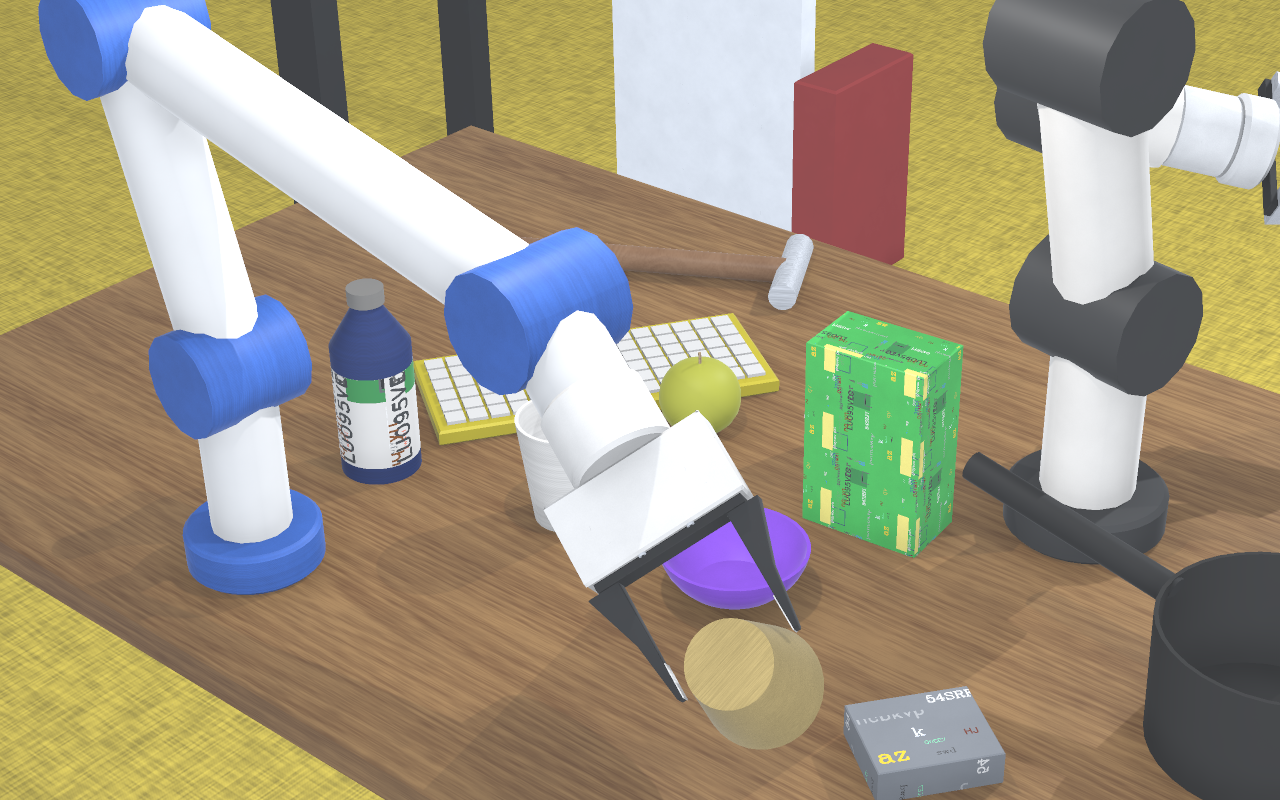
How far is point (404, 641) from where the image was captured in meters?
1.506

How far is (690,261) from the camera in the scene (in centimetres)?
198.4

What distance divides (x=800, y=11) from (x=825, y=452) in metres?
1.911

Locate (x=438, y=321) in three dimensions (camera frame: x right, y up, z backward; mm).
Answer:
(-188, 73, -1932)

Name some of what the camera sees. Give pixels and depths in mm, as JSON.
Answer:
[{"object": "box", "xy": [881, 432], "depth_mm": 1547}]

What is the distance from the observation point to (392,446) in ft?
5.496

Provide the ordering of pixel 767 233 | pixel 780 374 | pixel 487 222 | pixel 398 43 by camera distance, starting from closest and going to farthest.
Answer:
pixel 487 222 → pixel 780 374 → pixel 767 233 → pixel 398 43

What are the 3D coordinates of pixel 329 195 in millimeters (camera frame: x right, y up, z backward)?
(-200, 132, -1333)

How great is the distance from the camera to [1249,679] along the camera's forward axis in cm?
144.1

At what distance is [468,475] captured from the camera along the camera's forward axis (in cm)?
169.9

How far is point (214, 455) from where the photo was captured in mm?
1523

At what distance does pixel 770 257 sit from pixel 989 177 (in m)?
2.077

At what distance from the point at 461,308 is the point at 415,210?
7.5 cm

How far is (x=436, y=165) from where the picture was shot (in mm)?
2242

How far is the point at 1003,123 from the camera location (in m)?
1.672

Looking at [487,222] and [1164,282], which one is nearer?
[487,222]

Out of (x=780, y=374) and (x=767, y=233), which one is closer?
(x=780, y=374)

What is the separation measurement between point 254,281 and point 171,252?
21.80 inches
